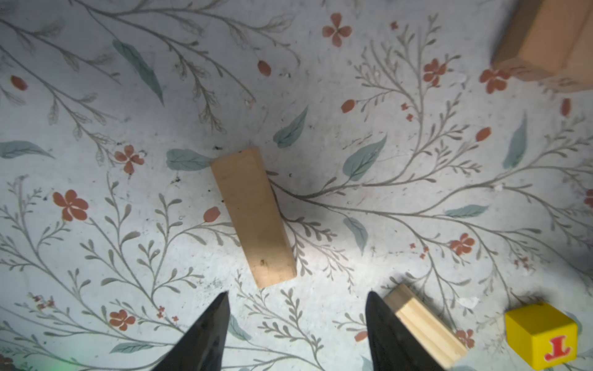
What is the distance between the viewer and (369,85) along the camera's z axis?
116 millimetres

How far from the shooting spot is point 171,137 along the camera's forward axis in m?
0.118

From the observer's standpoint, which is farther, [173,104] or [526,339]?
[526,339]

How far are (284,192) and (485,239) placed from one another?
0.451 feet

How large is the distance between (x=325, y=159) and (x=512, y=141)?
4.47 inches

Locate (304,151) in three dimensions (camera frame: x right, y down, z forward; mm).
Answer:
(4, -19, 123)

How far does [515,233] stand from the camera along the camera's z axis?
13.9 centimetres

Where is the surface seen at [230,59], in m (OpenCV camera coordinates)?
(-0.035, -0.063, 0.111)

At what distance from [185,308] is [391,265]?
0.468 feet

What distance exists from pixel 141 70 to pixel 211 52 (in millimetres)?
38

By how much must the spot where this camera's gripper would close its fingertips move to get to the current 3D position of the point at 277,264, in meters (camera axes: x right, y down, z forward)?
(-0.011, -0.007, 0.029)

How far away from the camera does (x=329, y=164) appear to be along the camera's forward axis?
125 millimetres

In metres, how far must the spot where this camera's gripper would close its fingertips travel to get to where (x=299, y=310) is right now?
0.060

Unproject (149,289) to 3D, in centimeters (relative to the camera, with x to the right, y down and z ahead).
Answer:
(-9.8, 6.5, 13.8)

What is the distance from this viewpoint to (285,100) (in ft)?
0.382

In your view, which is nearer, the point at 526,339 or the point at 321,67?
the point at 321,67

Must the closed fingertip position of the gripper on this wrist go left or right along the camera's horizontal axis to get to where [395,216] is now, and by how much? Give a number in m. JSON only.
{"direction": "right", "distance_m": 0.064}

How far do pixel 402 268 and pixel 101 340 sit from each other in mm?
214

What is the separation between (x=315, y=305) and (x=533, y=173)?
161mm

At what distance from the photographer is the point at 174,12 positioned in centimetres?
10.6

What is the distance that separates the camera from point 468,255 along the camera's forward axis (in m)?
0.141

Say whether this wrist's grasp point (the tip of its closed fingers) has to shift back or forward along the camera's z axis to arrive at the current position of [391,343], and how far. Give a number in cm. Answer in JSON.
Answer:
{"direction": "back", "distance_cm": 2.5}

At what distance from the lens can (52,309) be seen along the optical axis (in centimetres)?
13.9

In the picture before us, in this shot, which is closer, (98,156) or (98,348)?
(98,156)

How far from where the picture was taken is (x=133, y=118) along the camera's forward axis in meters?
0.115
